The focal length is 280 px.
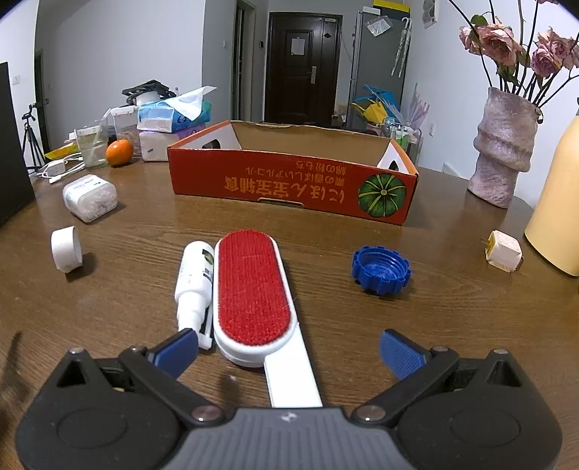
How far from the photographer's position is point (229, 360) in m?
0.170

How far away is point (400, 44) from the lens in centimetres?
225.2

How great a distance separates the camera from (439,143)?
148.1 cm

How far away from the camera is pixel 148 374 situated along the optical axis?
0.213 feet

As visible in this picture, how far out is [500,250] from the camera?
271 millimetres

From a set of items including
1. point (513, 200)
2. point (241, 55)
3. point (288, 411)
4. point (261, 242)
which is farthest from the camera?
point (241, 55)

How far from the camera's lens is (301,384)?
5.35 inches

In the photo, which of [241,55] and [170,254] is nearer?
[170,254]

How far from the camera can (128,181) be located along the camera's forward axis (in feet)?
1.430

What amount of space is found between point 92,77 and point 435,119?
3.598 metres

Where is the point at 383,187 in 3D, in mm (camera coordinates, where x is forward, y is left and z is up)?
(320, -112, 58)

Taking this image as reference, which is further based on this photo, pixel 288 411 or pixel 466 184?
pixel 466 184

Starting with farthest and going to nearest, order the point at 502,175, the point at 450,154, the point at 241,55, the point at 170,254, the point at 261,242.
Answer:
the point at 241,55
the point at 450,154
the point at 502,175
the point at 170,254
the point at 261,242

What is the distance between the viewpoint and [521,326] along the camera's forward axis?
198 millimetres

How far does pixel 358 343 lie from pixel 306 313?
47 mm

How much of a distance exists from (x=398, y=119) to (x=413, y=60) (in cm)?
75.6

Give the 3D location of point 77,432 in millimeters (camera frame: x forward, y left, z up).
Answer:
(34, 45, -39)

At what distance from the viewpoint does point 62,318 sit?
0.178 metres

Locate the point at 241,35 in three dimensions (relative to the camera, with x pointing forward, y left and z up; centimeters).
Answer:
(310.9, 65.0, 279.4)

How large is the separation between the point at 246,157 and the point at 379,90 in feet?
8.384

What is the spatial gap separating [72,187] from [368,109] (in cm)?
260.6

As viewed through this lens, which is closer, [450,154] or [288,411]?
[288,411]

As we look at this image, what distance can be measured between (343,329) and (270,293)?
0.062 metres
